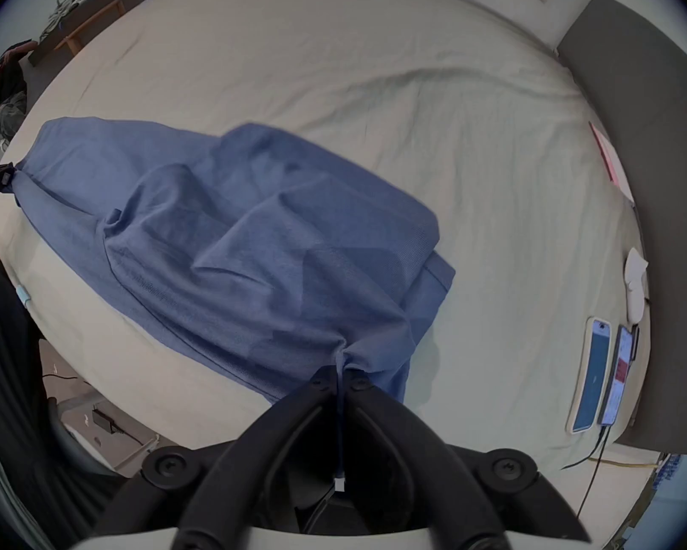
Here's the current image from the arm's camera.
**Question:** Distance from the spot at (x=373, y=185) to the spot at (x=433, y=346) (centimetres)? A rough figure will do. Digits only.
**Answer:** 14

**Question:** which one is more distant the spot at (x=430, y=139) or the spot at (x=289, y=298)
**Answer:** spot at (x=430, y=139)

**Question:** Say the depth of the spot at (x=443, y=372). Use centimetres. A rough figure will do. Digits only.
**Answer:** 17

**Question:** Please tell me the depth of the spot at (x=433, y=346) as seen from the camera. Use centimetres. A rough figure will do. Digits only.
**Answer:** 18

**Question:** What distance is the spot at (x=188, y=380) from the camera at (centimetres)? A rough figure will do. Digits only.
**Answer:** 15

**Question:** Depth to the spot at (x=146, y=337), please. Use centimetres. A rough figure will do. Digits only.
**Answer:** 16

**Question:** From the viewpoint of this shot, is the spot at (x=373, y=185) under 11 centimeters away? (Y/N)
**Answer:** N

